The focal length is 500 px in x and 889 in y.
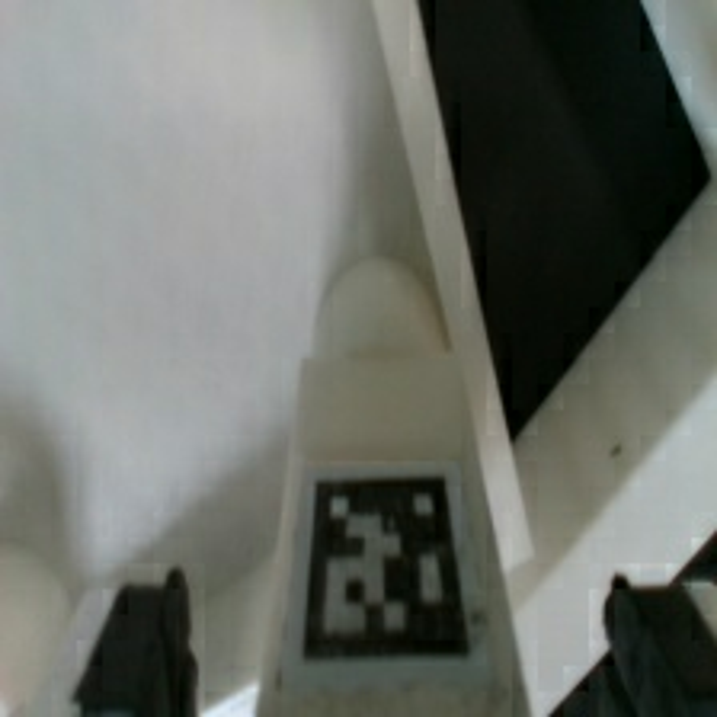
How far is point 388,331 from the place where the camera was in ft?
0.392

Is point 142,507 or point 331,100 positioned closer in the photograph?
point 331,100

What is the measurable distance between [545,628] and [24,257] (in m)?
0.142

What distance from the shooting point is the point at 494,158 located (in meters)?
0.119

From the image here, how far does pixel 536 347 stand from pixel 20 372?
0.448ft

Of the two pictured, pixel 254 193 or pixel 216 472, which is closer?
pixel 254 193

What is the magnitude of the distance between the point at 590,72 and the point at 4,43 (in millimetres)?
132

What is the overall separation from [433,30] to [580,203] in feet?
0.141

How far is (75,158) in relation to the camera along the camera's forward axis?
0.120 m

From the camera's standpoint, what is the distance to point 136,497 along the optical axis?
0.466 ft

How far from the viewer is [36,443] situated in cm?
14.1

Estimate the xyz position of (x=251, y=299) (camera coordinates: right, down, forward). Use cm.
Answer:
(-2.9, -0.8, 13.0)

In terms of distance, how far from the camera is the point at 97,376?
13.6 centimetres

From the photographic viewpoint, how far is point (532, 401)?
0.136 meters

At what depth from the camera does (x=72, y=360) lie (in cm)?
13.5

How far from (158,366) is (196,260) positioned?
0.021 m

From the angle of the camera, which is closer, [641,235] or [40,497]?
[641,235]

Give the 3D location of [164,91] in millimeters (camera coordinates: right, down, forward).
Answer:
(-46, -34, 116)

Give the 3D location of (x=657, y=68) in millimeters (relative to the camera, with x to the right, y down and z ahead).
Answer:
(66, -36, 114)

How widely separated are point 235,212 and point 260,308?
0.015 metres

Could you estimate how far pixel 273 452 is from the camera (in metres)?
0.142
